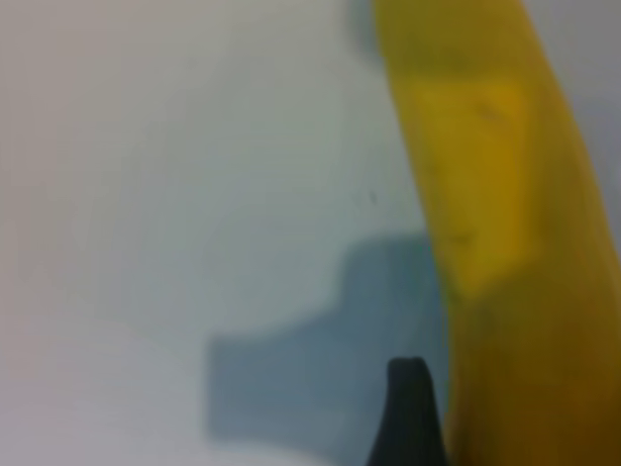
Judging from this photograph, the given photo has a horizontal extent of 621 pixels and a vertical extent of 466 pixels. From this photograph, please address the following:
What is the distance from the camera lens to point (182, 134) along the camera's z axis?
0.537 ft

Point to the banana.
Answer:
(487,194)

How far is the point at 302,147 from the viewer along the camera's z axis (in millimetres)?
164

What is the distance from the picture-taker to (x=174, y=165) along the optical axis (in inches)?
6.37

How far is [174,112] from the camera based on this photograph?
0.165m

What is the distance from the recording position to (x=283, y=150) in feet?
0.538
